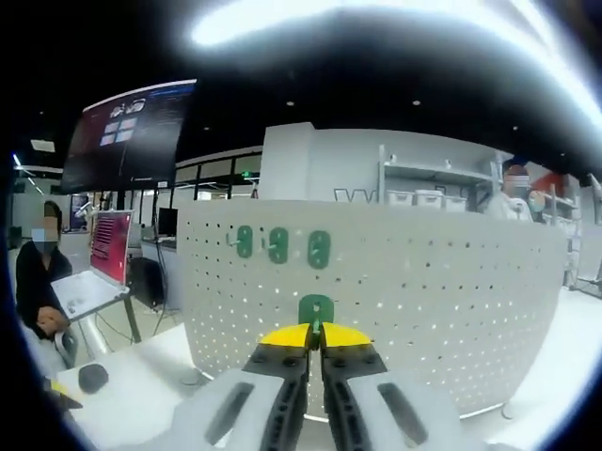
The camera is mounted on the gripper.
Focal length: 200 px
the green hook at (316, 309) camera depth ... 13 centimeters
excess range of the surface at (306, 193) relative to the surface at (243, 357) ... 244 centimeters
real distance the surface at (151, 288) to the green hook at (316, 309) ... 258 centimeters
range offset the surface at (322, 195) behind the surface at (229, 365) ... 248 centimeters
the surface at (358, 130) z distance from camera ... 263 centimeters
the surface at (220, 153) depth (from camera) ... 387 centimeters
the surface at (151, 288) camera range ... 173 centimeters
